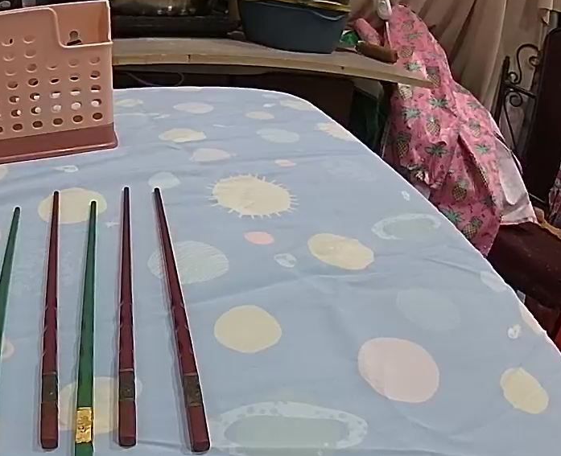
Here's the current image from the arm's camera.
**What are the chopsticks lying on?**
A blue patterned tablecloth

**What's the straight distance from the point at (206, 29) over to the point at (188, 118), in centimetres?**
around 52.5 cm

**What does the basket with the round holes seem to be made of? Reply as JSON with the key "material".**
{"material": "plastic"}

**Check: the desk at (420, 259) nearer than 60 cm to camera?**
yes

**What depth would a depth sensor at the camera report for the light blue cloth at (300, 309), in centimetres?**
around 28.1 cm

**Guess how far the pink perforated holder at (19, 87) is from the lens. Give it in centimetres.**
around 39.8 cm

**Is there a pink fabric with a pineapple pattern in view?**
Yes, there is

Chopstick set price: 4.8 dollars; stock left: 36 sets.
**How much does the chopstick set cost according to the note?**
The chopstick set costs 4.8 dollars.

